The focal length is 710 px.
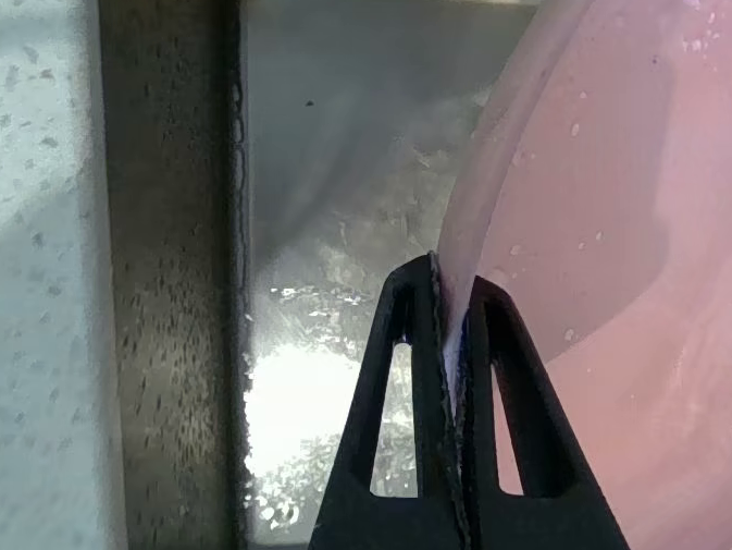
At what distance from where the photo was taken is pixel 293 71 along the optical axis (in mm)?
386

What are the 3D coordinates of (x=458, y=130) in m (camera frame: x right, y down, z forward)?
(0.053, -0.081, 0.403)

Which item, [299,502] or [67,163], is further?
[299,502]

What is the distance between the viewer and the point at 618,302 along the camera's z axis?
0.171m

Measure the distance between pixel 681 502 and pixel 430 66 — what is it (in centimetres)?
27.2

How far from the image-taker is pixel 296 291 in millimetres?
402

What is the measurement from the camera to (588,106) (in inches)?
5.97

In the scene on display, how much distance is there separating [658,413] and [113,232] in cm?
15.0

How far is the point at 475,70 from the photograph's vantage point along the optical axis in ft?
1.299

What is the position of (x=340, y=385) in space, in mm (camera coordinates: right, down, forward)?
(-14, 65, 412)

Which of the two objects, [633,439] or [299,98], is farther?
[299,98]

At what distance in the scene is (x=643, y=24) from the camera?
151 mm

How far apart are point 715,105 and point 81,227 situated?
156 mm

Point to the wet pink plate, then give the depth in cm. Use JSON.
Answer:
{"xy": [707, 243], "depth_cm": 18.0}

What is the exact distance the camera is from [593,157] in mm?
156

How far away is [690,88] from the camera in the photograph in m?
0.164

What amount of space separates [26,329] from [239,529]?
282 mm
